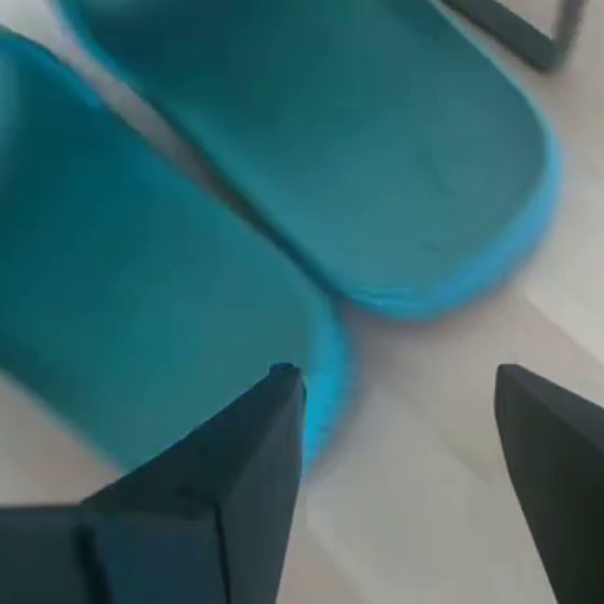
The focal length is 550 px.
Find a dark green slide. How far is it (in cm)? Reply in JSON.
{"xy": [27, 237], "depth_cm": 18.1}
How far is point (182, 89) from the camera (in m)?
0.180
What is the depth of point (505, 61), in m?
0.187
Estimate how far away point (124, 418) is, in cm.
15.7
